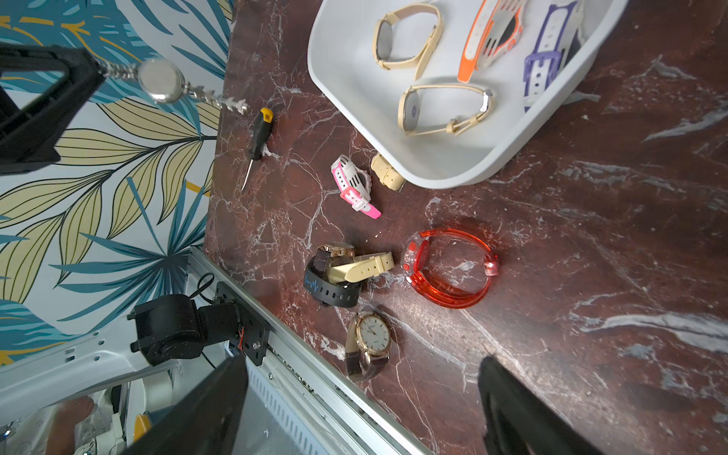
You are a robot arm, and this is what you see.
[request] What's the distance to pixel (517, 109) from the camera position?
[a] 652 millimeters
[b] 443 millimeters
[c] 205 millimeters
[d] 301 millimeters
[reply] [c] 205 millimeters
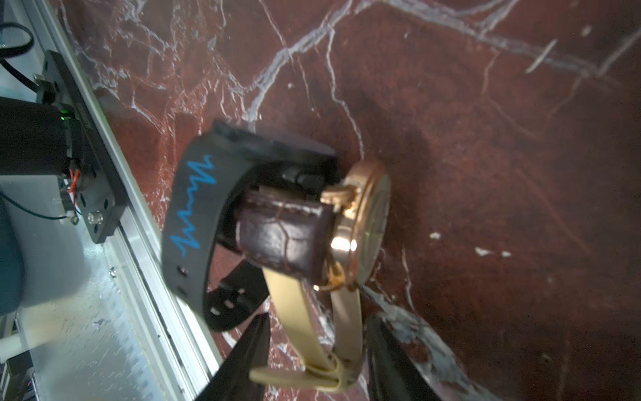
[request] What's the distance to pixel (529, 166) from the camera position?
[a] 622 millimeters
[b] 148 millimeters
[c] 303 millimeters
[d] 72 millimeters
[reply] [d] 72 millimeters
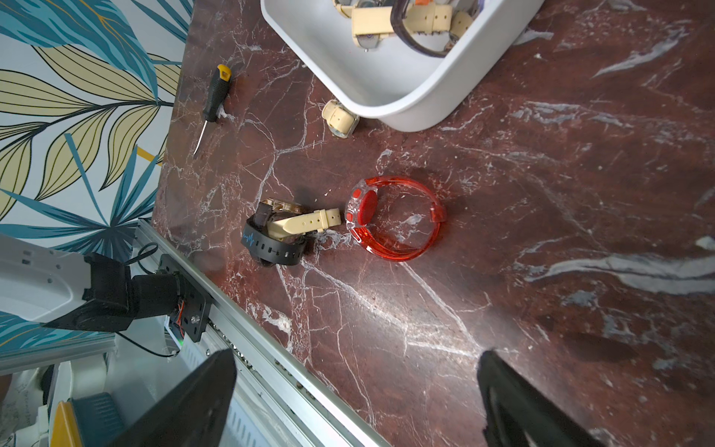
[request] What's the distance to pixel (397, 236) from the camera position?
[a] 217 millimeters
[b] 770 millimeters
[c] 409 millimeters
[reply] [a] 217 millimeters
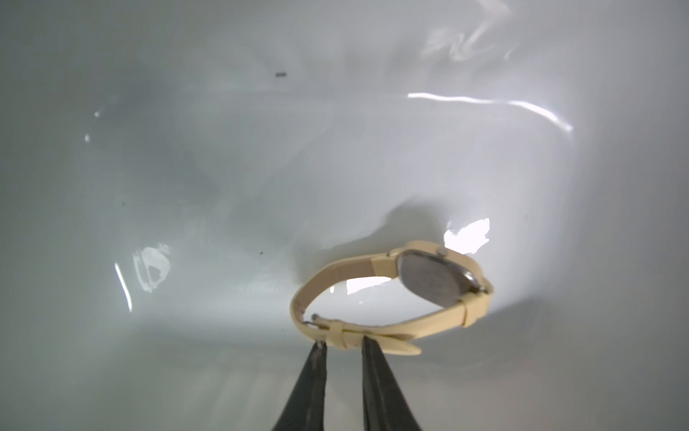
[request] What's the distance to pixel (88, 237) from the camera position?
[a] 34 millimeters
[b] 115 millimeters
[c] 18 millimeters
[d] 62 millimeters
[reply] [b] 115 millimeters
